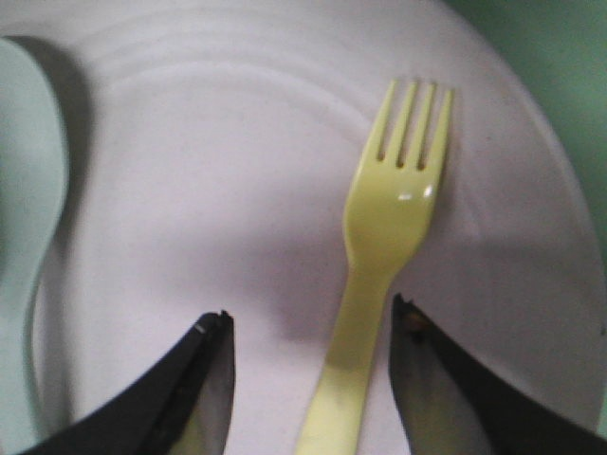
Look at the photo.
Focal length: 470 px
Tell me how much farther the gripper must advance to line up with the plate at 219,209. I need it in inches. Roughly is fine. -> 2 inches
Before grasping the fork at 384,257, does the gripper need to go left? Write 1 for yes and 0 for no. -> 0
Checking alignment with the plate at 219,209: does the arm go left or right? -> left
